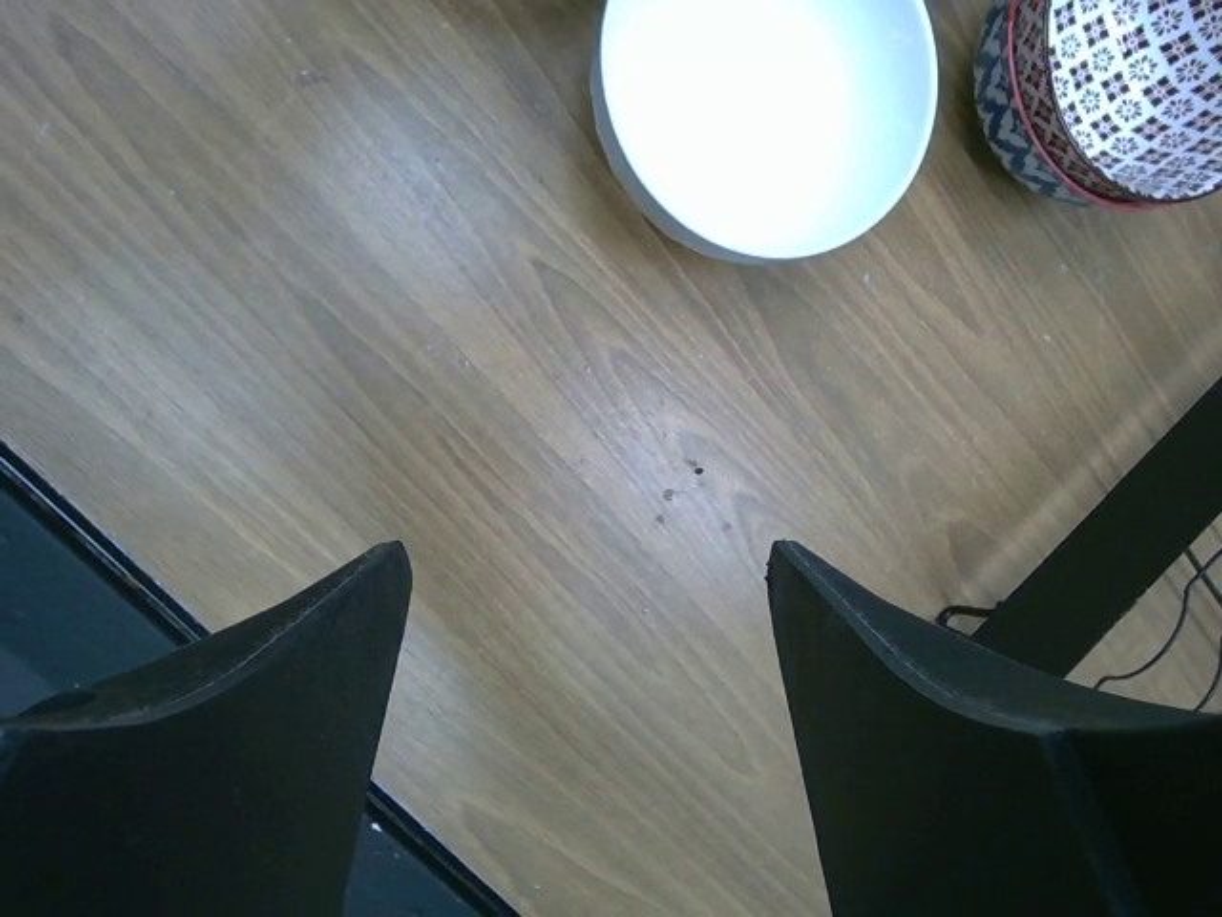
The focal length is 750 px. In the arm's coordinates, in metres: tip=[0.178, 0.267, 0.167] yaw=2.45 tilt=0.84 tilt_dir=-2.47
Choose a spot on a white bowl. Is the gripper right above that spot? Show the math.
White bowl: pixel (766, 125)
Spot straight below the gripper: (514, 492)
Error right in the picture ≈ 0.085 m
Error up in the picture ≈ 0.130 m
Picture right, in the arm's axes = (cos(yaw), sin(yaw)) = (cos(2.45), sin(2.45)) = (-0.770, 0.638)
Picture up, in the arm's axes = (-sin(yaw), cos(yaw)) = (-0.638, -0.770)
Move = error right × picture right + error up × picture up = 0.085 × (-0.770, 0.638) + 0.130 × (-0.638, -0.770) = (-0.148, -0.046) m
Goal = tip + move = (0.178, 0.267) + (-0.148, -0.046) = (0.030, 0.221) m
Distance to move = √((-0.148)² + (-0.046)²) = 0.155 m
Lined up (within 0.02 m)? 0.155 ≥ 0.02, so no
